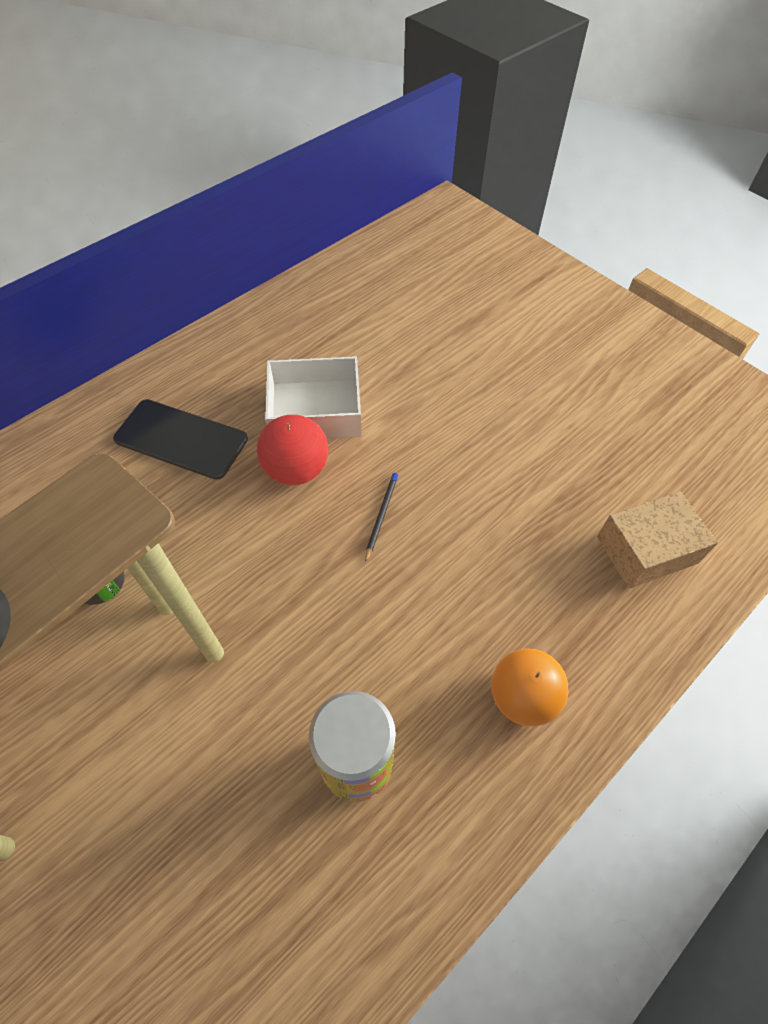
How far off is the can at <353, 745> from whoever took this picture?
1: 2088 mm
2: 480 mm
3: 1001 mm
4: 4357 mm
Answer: 2
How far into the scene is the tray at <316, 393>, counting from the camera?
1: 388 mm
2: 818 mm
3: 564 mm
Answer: 2
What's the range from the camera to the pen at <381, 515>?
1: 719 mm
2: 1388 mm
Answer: 1
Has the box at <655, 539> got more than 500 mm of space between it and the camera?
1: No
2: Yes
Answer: 2
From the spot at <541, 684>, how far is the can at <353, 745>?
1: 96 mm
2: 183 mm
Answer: 2
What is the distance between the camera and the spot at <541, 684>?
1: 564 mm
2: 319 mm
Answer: 1
